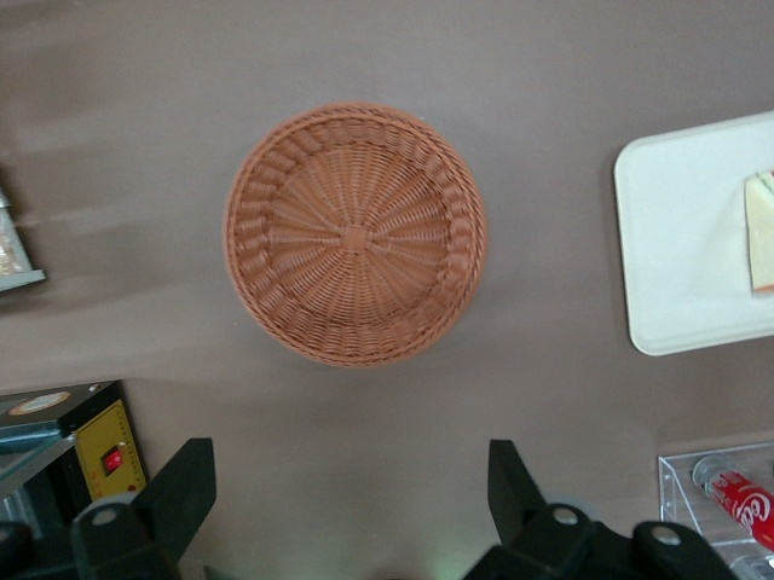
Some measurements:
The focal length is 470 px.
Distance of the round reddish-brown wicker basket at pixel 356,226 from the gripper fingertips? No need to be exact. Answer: 419 millimeters
